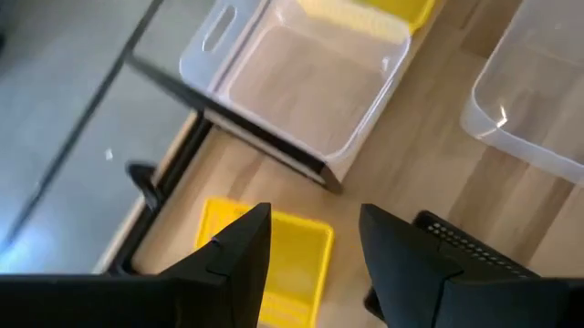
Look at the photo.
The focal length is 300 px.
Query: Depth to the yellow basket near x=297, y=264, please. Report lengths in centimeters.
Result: about 36.8 cm
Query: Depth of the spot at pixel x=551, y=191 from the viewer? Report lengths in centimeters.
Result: about 31.1 cm
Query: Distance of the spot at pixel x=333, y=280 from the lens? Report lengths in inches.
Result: about 14.0 in
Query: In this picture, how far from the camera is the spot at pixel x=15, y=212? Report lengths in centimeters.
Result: about 174.6 cm
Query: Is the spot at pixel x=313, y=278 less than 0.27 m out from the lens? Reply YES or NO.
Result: NO
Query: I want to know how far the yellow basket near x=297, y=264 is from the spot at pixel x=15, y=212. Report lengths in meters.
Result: about 2.167 m
